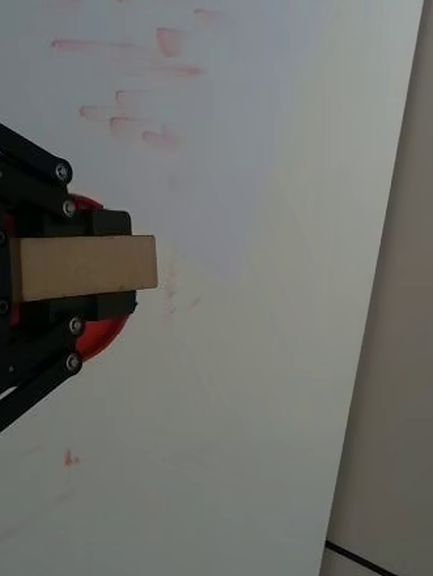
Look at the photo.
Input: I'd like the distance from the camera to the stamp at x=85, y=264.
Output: 14.8 cm
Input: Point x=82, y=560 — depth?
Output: 23.0 cm
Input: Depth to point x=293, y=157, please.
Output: 30.0 cm
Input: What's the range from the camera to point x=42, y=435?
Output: 20.9 cm
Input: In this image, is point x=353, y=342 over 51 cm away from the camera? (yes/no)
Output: no
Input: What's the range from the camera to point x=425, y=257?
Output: 36.3 cm
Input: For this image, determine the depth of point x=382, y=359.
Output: 37.2 cm
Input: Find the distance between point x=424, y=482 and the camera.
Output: 33.4 cm
